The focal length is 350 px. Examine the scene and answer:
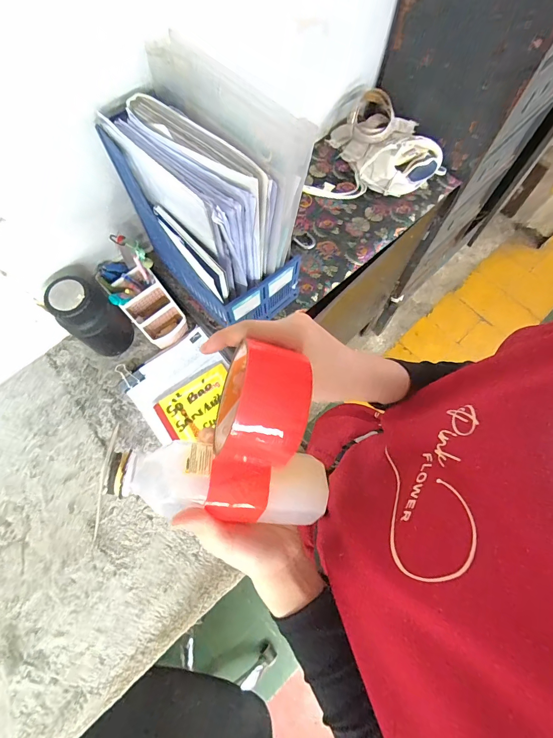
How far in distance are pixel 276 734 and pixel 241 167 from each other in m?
1.629

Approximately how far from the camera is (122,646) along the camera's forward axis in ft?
2.008

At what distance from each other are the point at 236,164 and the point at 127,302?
381 millimetres

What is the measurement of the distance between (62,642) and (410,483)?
0.703 m

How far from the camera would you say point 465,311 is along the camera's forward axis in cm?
166.4

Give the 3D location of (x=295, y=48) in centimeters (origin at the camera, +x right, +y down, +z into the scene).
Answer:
(5.0, -85.7, 93.2)

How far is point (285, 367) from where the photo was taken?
0.255 m

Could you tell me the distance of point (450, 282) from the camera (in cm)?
178.1

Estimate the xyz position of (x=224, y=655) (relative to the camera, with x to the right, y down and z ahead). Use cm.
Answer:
(-18.5, 101.1, 122.6)

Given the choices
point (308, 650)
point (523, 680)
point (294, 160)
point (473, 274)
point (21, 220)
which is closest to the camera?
point (523, 680)

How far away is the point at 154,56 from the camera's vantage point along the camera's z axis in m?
0.455

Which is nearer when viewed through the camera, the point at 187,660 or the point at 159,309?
the point at 159,309

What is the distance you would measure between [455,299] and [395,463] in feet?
5.208

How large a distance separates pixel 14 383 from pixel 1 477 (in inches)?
7.71

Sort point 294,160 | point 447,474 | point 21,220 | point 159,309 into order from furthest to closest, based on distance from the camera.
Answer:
point 159,309, point 21,220, point 294,160, point 447,474

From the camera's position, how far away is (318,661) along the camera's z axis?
29.6 centimetres

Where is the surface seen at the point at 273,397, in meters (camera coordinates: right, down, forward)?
(-0.002, 0.021, 0.249)

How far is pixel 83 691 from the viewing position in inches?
23.14

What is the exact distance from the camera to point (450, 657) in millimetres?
180

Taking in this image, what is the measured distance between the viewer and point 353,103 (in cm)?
86.1

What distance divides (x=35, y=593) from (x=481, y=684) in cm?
75.5

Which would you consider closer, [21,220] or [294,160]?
[294,160]

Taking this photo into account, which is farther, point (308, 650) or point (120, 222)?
point (120, 222)
